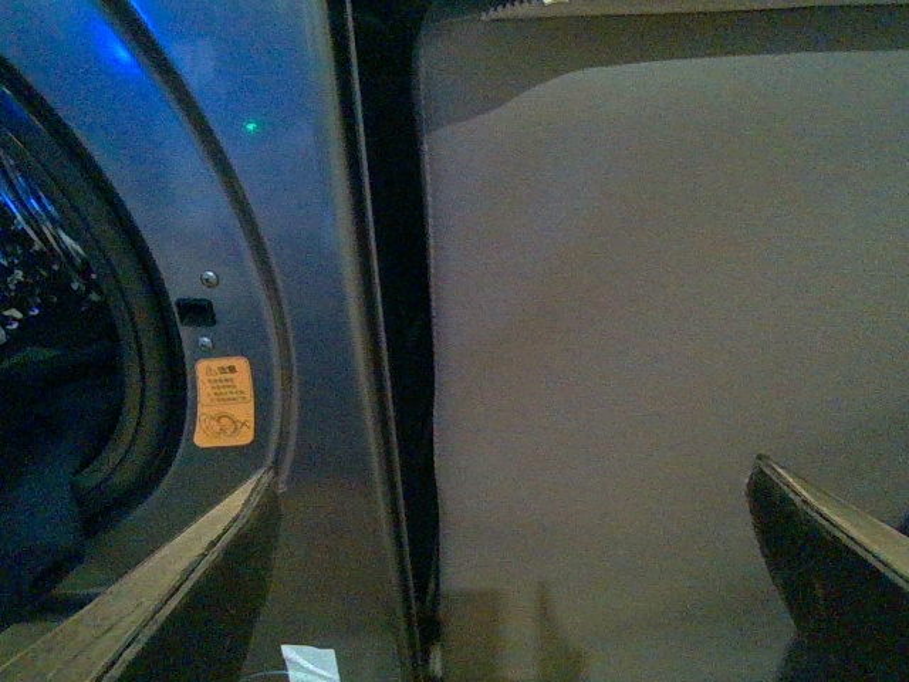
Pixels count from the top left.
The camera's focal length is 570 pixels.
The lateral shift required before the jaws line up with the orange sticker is 14.1 cm to the left.
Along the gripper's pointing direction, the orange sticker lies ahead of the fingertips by 18.2 cm.
